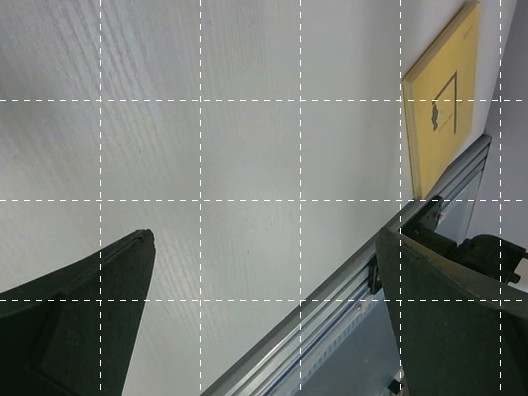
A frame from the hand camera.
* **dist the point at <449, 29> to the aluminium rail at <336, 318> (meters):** 0.38
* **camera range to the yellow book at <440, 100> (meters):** 0.46
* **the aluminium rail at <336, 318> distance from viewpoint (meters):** 0.52
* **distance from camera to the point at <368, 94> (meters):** 0.37
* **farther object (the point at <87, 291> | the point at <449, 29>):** point at <449, 29>
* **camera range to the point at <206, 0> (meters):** 0.21
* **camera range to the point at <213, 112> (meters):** 0.25
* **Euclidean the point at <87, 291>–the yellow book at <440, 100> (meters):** 0.47
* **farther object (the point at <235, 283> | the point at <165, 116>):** point at <235, 283>
